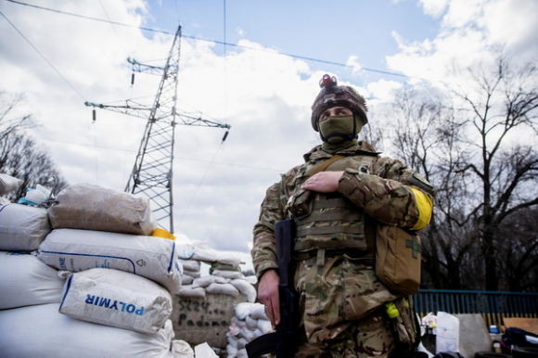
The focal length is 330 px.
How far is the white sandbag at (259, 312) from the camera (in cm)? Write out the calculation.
Endpoints: (249, 315), (266, 315)
True span ≈ 22.2 cm
Span in pixels = 266 − 249 = 17 px
Distance = focal length × true span / span in pixels = 330 × 22.2 / 17 = 430.9 cm
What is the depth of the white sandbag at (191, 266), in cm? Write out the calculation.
Endpoints: (180, 261), (200, 263)
True span ≈ 31.9 cm
Span in pixels = √((200 − 180)² + (263 − 261)²) = 20 px
Distance = focal length × true span / span in pixels = 330 × 31.9 / 20 = 526.4 cm
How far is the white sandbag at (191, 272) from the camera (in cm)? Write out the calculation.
Endpoints: (182, 273), (200, 273)
True span ≈ 27.5 cm
Span in pixels = 200 − 182 = 18 px
Distance = focal length × true span / span in pixels = 330 × 27.5 / 18 = 504.2 cm
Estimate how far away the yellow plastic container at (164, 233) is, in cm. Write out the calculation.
Endpoints: (151, 232), (175, 237)
True span ≈ 19.7 cm
Span in pixels = √((175 − 151)² + (237 − 232)²) = 25 px
Distance = focal length × true span / span in pixels = 330 × 19.7 / 25 = 260.0 cm
